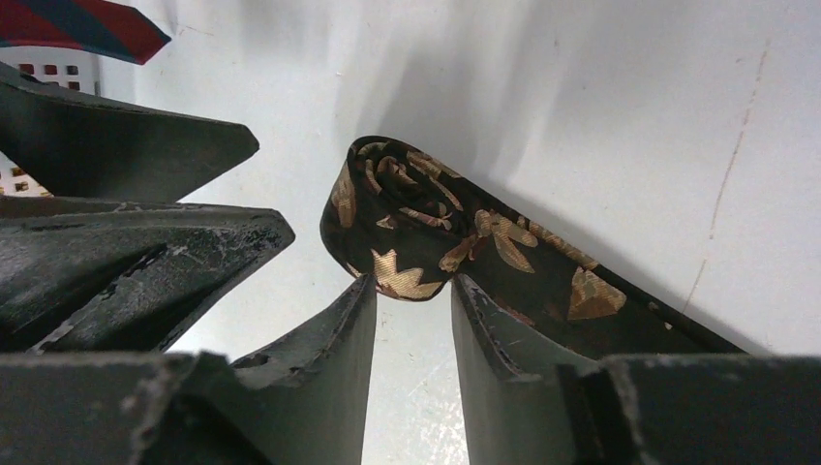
Q1. What advance is still needed to bring the fingertips level with the dark gold-leaf-print fabric necktie? No need to be exact. Say it as you would aloud.
A1. two centimetres

